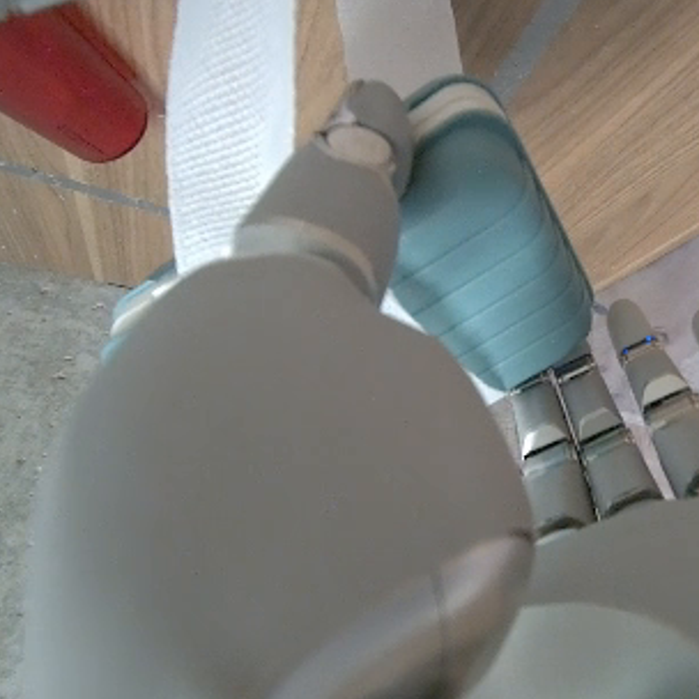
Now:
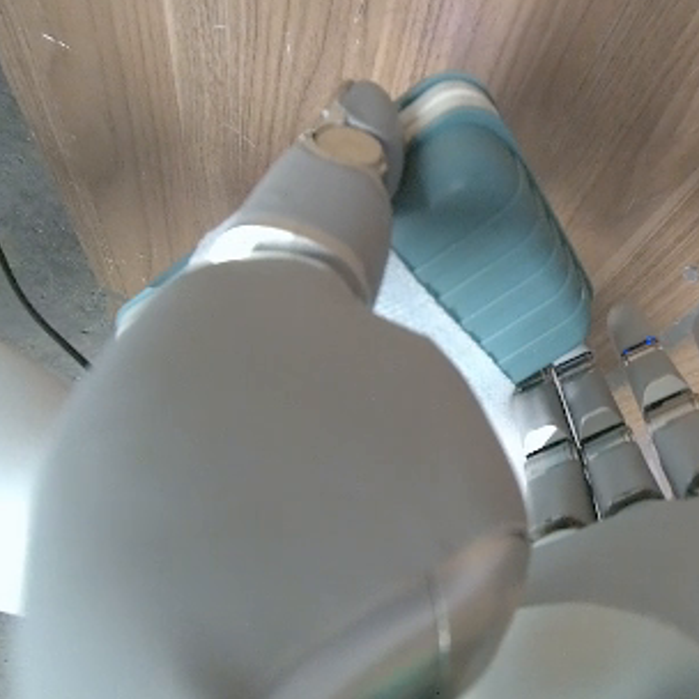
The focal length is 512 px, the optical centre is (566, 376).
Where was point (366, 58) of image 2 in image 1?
out of view
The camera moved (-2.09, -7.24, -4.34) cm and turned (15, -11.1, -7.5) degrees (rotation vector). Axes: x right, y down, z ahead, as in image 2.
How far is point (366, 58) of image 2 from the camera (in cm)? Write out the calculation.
Same point in image 1: out of view, so can't triangulate
Depth by eye ≈ 27.2 cm
